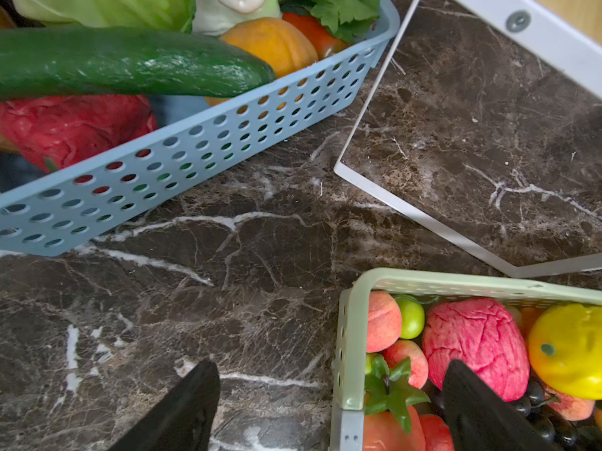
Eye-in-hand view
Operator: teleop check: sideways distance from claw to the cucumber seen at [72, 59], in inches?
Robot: 4.8 in to the left
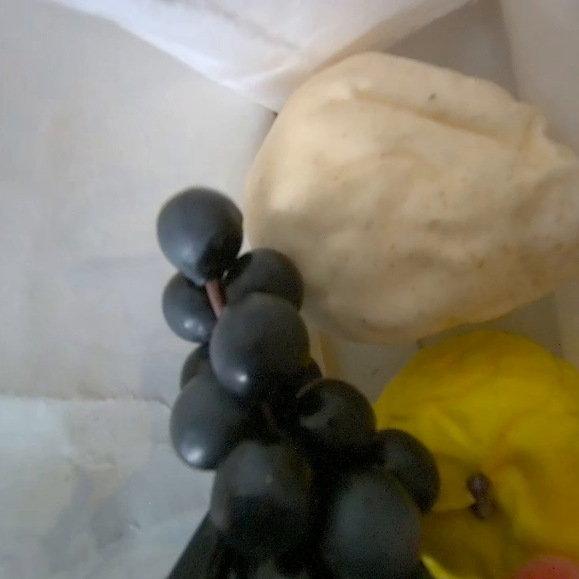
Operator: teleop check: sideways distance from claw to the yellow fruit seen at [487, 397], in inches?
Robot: 1.7 in to the right
